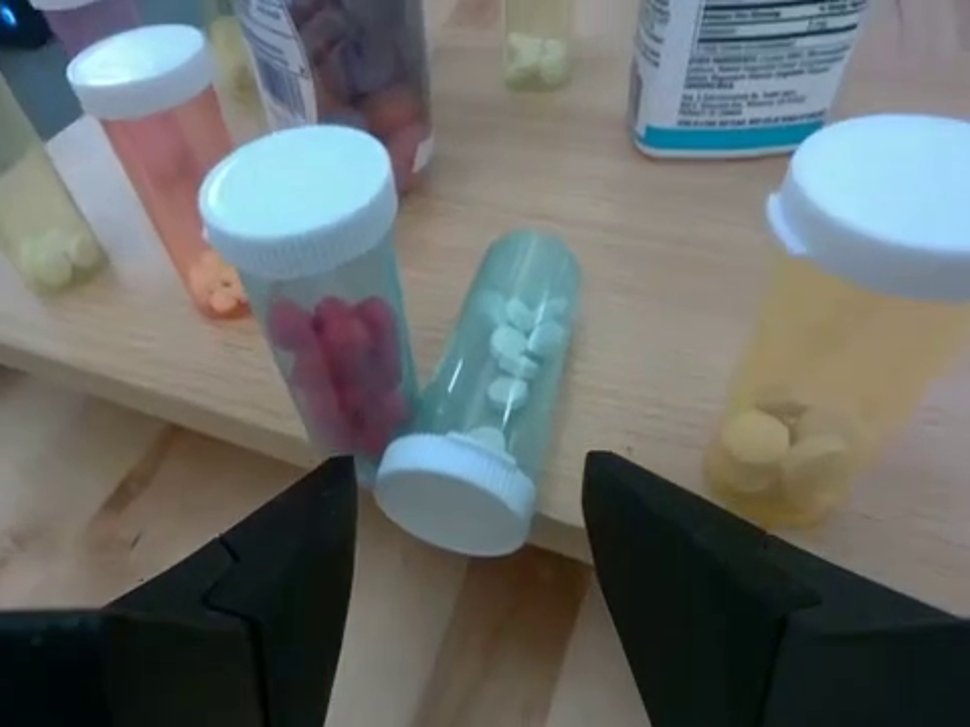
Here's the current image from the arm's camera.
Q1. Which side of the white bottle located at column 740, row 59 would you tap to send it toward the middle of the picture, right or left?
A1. Right.

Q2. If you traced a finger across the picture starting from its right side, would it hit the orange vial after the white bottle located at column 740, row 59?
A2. Yes.

